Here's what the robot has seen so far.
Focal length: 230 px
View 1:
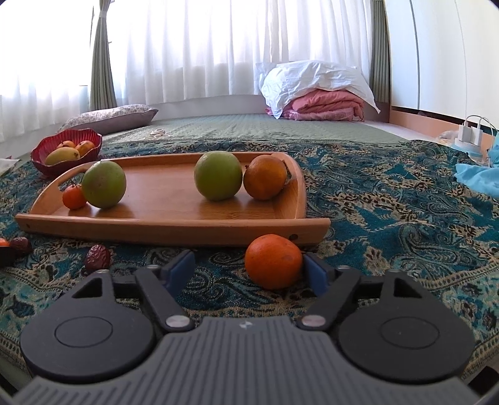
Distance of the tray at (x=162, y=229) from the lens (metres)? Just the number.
0.19
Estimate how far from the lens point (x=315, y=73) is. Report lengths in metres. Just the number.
1.25
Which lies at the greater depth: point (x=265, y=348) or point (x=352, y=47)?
point (x=352, y=47)
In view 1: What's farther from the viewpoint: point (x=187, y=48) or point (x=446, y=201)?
point (x=187, y=48)
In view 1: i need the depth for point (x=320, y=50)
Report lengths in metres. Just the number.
1.44
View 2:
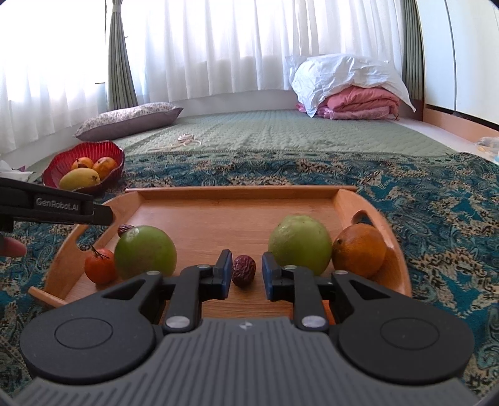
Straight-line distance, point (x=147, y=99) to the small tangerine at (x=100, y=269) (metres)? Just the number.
1.76
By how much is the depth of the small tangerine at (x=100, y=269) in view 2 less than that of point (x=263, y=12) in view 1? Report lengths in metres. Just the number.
1.12
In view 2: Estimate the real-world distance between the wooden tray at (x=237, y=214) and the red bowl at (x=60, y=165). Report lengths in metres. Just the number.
0.48
